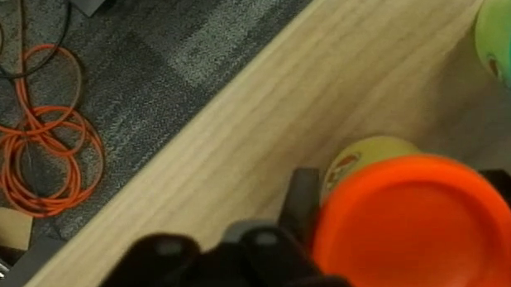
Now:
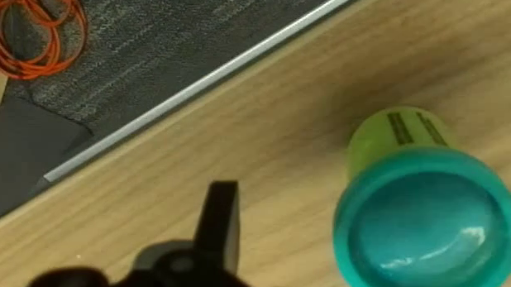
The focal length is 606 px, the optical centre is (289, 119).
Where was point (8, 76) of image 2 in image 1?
[33, 216]
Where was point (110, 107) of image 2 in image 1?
hidden
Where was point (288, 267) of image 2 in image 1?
hidden
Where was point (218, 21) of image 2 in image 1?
hidden
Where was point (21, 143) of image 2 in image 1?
hidden
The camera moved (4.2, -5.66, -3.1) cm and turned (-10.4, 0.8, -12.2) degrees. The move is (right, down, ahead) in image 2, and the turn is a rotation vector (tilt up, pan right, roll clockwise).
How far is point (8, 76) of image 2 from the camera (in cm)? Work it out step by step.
In image 1: (33, 216)
Lens distortion: small
Without the rotation = (33, 216) rotated by (10.4, -0.8, 12.2) degrees = (21, 49)
Parallax in y = 49 - 76 = -27 px
Pixels from centre = 49 - 119 = -70 px
Depth = (focal length × move down - pixels from centre × move ahead) / parallax = (606 × (-5.66) - (-70) × (-3.1)) / (-27) = (-3429.96 - 217) / (-27) = -3646.96 / (-27) = 135.1 cm
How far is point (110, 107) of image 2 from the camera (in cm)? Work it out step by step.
In image 1: hidden, so can't triangulate
Depth by eye ≈ 137.8 cm
